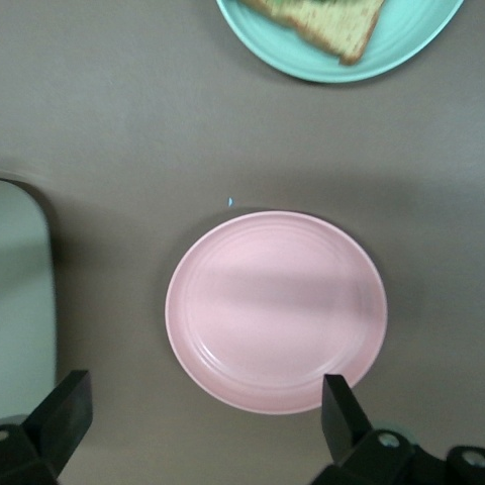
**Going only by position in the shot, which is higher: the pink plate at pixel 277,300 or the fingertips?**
the pink plate at pixel 277,300

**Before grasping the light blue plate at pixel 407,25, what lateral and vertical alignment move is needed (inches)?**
5.7 in to the right and 8.7 in up

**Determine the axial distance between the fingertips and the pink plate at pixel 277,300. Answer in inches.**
approximately 8.3 in

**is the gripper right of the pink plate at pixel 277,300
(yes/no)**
no

